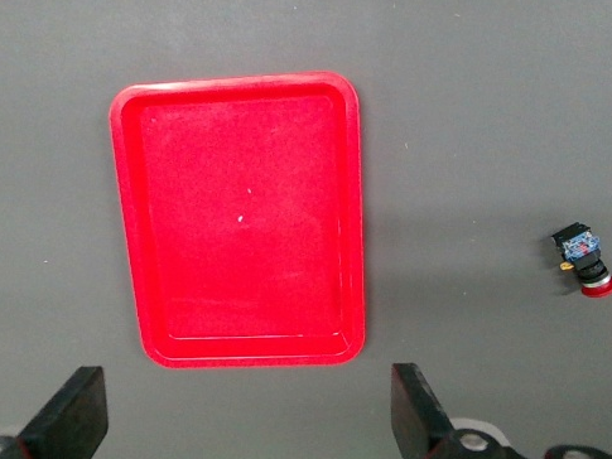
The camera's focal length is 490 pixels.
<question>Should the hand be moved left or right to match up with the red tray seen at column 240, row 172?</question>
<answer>Left.</answer>
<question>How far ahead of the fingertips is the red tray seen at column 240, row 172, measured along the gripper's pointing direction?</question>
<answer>0.397 meters.</answer>
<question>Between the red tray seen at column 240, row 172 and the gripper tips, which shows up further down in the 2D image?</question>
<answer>The gripper tips.</answer>
